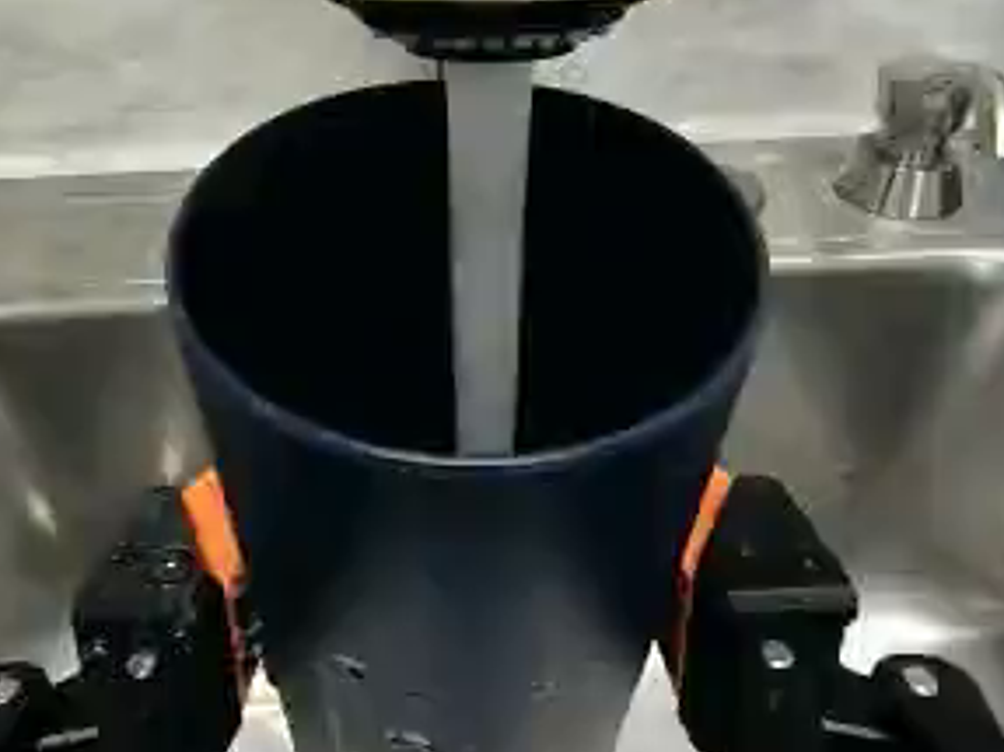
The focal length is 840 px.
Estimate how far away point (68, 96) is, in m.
0.41
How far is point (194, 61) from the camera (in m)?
0.41
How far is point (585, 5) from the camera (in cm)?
10.4
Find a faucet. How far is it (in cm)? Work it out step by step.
Location: (904, 173)
Endpoints: (906, 219), (970, 64)
Span in the image = √((970 - 906)² + (219 - 64)²) = 168 px
Real span ≈ 6.8 cm
Distance from the camera = focal length × real span / span in the image = 840 × 6.8 / 168 = 34.0 cm
